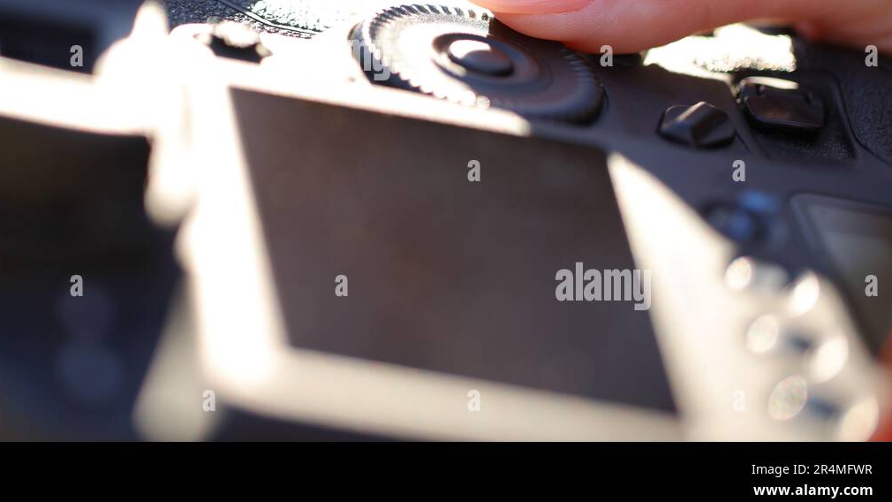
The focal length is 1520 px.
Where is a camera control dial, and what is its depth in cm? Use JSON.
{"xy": [475, 62], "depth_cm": 20.3}
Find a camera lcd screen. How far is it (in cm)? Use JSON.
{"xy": [449, 249], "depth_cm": 17.0}
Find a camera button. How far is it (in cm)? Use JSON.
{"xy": [697, 125], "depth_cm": 19.8}
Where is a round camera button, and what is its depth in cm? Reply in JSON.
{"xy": [480, 57], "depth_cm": 20.3}
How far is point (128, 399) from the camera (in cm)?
16.0
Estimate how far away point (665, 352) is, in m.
0.17
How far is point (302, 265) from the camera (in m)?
0.16
